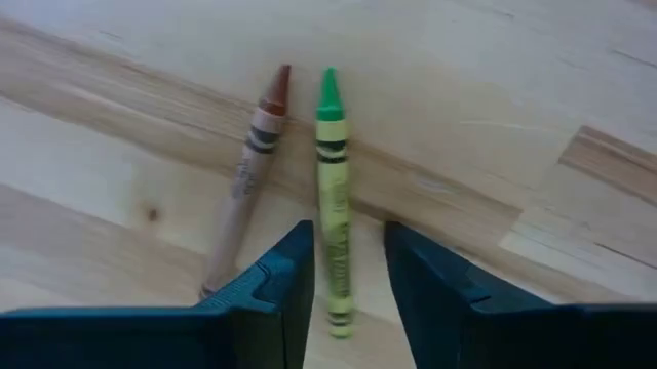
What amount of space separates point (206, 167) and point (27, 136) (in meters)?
0.061

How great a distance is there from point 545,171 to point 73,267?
6.78 inches

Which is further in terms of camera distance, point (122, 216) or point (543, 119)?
point (122, 216)

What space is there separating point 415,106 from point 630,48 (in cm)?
5.4

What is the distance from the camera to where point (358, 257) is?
11.6 cm

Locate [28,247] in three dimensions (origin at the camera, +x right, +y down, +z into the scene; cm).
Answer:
(-11.6, 2.5, 12.8)

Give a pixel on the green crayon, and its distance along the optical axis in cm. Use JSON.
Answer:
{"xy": [333, 195], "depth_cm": 10.2}

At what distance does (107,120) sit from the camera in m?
0.104

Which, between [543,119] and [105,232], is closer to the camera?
[543,119]

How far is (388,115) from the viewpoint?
0.095 metres

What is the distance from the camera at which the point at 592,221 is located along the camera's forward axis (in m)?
0.103

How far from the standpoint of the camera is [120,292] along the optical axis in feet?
0.438

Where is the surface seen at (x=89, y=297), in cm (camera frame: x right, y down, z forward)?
(-9.8, 4.7, 13.6)

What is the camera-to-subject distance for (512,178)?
0.100 metres

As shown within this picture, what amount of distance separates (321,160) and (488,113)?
49 millimetres

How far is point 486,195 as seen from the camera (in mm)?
103

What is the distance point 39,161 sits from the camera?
4.40 inches

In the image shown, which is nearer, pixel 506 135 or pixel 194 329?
pixel 194 329
